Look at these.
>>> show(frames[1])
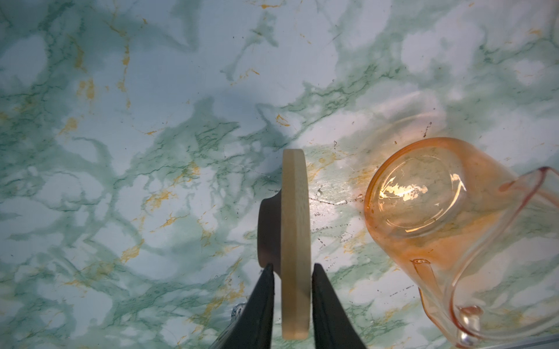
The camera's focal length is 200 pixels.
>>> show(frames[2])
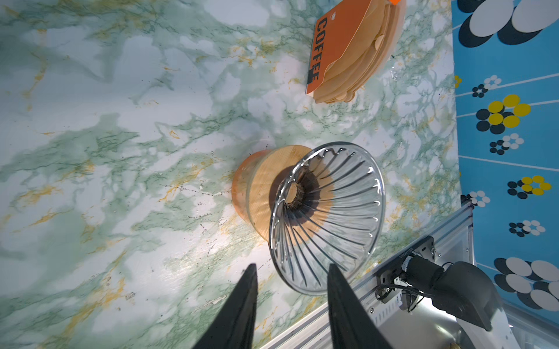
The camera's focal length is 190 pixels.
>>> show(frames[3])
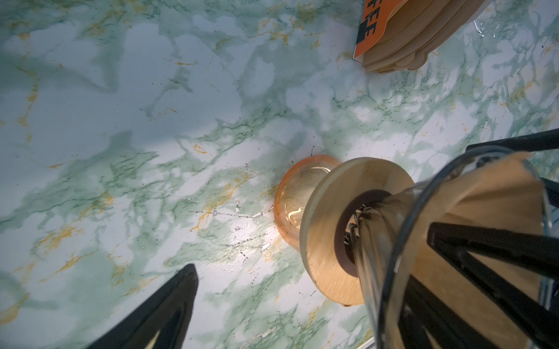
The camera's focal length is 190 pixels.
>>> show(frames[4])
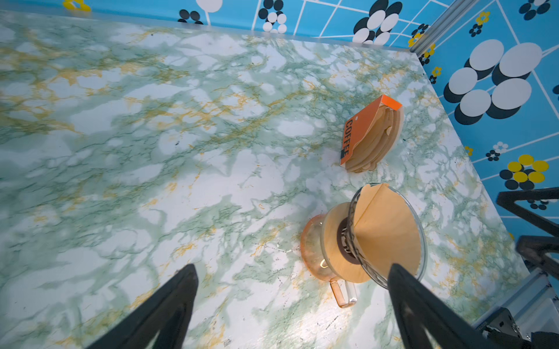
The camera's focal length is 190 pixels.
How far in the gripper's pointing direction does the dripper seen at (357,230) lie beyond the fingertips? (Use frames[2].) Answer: 73 mm.
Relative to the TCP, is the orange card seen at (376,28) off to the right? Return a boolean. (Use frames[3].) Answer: True
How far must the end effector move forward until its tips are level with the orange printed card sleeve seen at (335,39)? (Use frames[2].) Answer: Estimated 242 mm.
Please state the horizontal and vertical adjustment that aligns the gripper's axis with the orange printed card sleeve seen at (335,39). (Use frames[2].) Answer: It needs 63 mm to the right and 107 mm up.
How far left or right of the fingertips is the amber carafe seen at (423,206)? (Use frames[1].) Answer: That's 123 mm to the right.
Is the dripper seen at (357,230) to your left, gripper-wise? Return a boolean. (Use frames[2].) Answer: False
